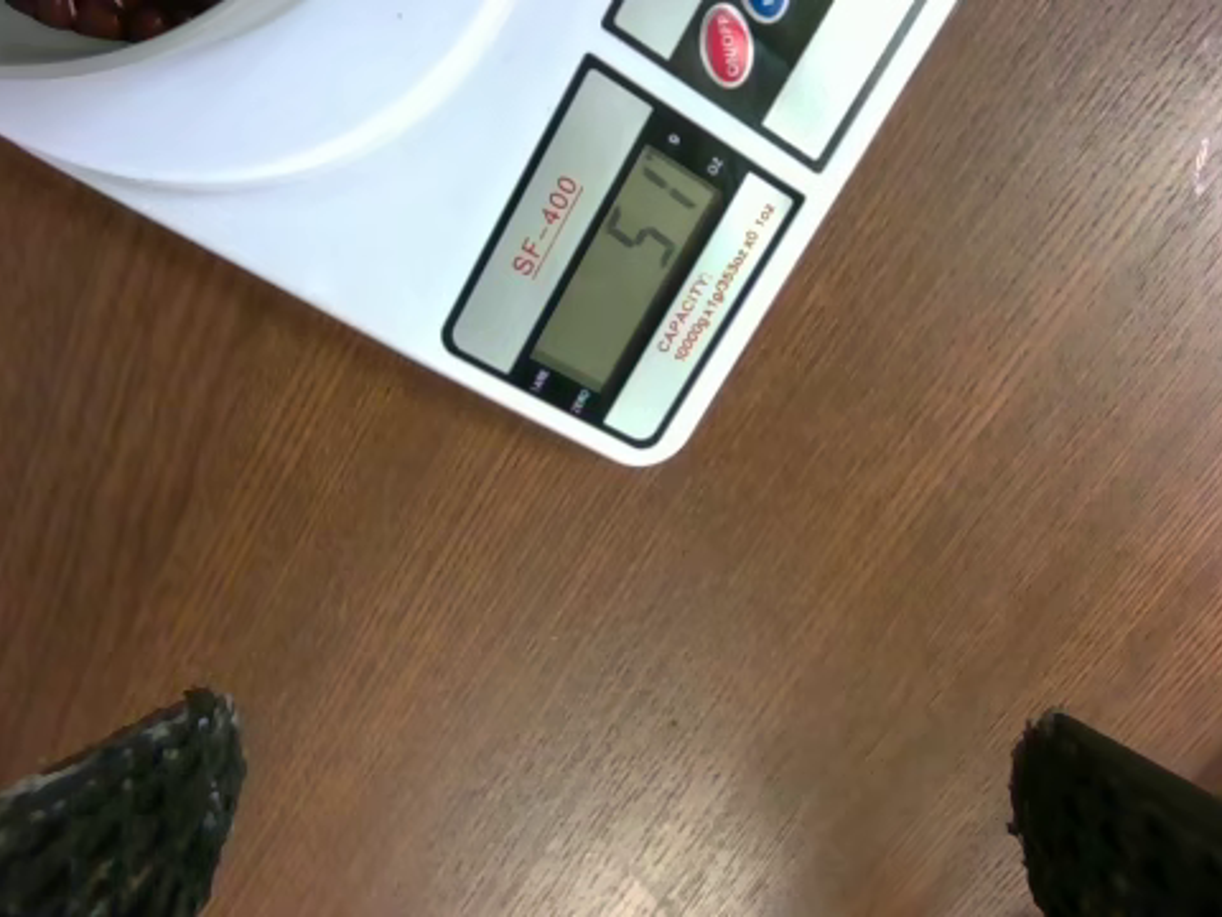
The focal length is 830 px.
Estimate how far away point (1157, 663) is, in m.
0.241
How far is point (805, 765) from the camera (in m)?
0.244
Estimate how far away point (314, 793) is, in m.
0.238
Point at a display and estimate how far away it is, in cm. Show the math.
Pixel: (650, 225)
Edges: (560, 372), (684, 168)
Size in pixels = sqrt((684 - 560)^2 + (372 - 168)^2) = 239 px
Physical size ≈ 5.2 cm
Depth = focal length * physical size / size in pixels = 830 * 5.2 / 239 = 18.1 cm
